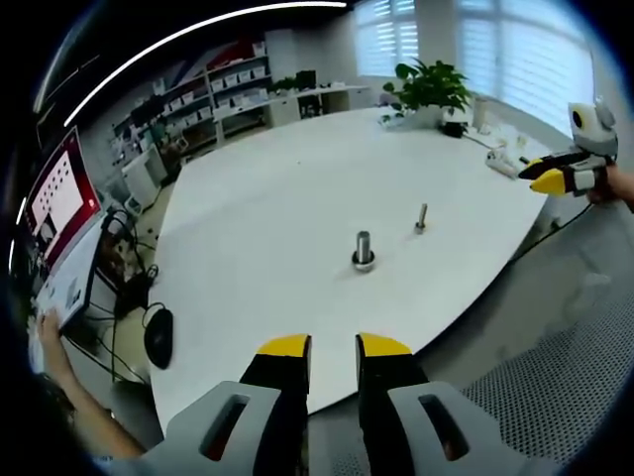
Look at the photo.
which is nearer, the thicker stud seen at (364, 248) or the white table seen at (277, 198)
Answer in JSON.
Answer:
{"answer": "thicker stud"}
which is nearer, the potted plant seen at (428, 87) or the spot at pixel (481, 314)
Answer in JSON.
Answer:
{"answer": "spot at pixel (481, 314)"}
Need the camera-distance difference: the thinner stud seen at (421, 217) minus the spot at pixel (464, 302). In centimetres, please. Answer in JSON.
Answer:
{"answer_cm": 10.3}
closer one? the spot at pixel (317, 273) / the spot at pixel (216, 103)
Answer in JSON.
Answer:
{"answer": "spot at pixel (317, 273)"}
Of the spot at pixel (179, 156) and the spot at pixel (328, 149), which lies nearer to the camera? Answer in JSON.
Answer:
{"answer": "spot at pixel (328, 149)"}
